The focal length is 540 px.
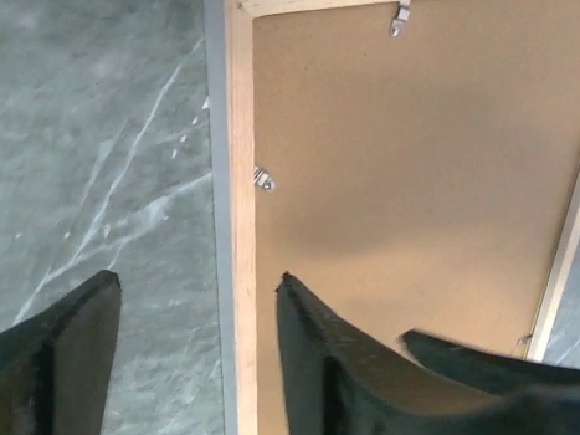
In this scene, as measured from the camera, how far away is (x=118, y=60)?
0.23 metres

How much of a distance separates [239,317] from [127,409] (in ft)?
0.30

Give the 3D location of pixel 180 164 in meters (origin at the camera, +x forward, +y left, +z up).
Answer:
(0.275, 0.057, 0.027)

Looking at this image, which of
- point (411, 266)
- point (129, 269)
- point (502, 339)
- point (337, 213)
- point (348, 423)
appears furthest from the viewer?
point (502, 339)

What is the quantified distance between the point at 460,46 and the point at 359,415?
1.077ft

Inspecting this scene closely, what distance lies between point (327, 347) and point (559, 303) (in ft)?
1.69

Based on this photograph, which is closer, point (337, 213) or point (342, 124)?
point (342, 124)

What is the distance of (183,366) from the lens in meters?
0.33

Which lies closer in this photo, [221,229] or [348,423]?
[348,423]

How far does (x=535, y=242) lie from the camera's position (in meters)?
0.49

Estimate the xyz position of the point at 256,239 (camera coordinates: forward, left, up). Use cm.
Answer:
(30.9, 2.0, -1.2)

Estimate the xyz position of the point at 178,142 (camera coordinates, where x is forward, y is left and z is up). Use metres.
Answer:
(0.269, 0.058, 0.038)

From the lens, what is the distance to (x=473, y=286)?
46.6cm

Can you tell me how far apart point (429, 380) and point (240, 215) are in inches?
8.36

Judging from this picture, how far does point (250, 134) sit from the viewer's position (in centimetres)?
27.6

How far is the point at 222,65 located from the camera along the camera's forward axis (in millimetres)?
256

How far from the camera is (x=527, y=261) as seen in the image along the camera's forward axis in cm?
49.4

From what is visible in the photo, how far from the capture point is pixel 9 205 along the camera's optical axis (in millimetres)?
232

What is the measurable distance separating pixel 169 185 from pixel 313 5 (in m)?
0.11

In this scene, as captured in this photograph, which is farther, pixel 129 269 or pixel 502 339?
pixel 502 339

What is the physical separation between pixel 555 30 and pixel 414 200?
15.2cm

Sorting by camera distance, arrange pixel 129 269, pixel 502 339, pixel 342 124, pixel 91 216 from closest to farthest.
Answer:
pixel 91 216 → pixel 129 269 → pixel 342 124 → pixel 502 339

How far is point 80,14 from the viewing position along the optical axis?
0.22 meters
